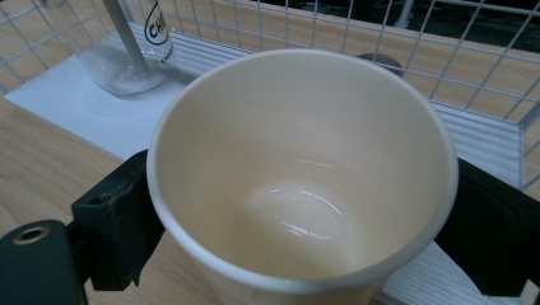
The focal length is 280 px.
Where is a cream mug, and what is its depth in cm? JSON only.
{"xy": [302, 165], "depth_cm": 13.6}
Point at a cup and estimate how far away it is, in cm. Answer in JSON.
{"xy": [120, 43], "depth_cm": 19.3}
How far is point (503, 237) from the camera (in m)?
0.063
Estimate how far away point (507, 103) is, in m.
0.225
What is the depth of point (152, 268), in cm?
16.0
